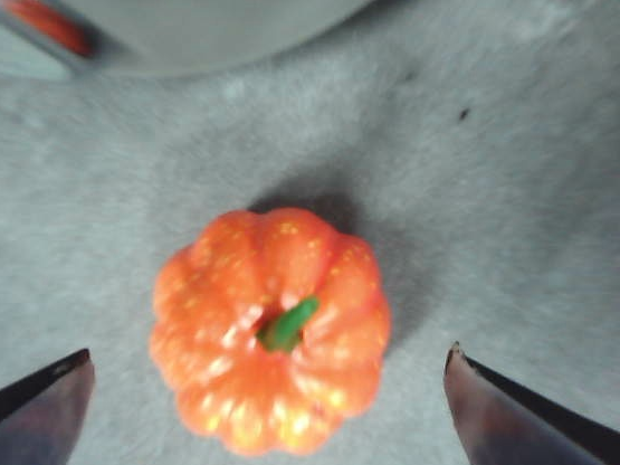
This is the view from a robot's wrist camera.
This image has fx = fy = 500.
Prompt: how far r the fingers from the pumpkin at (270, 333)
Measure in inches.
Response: 0.5

